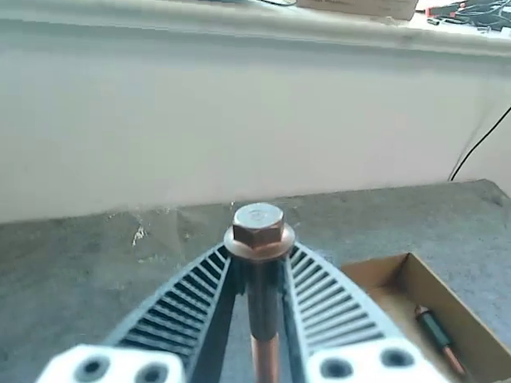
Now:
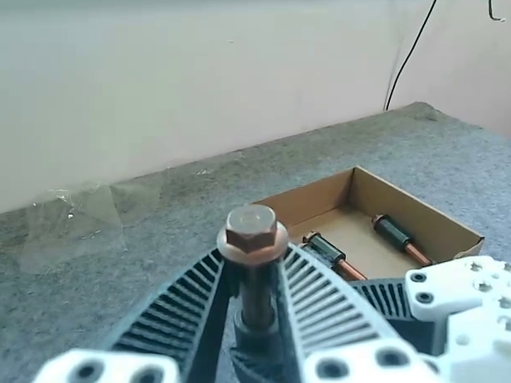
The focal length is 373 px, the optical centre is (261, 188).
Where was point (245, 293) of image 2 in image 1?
on the gripper
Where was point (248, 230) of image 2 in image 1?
moved
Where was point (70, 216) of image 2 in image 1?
[138, 234]
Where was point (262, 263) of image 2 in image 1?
on the gripper
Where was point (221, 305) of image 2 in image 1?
on the gripper
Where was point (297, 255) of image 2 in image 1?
on the gripper
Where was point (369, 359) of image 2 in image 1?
on the gripper
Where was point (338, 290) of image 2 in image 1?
on the gripper
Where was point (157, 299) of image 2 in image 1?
on the gripper
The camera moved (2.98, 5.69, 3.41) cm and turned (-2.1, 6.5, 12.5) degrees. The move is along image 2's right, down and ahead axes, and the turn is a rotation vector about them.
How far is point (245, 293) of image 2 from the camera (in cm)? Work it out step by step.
In image 1: it moves with the camera, so can't triangulate
Estimated depth: about 11.9 cm
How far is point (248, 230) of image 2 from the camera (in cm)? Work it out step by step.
In image 1: it moved, so can't triangulate
Estimated depth: about 11.5 cm
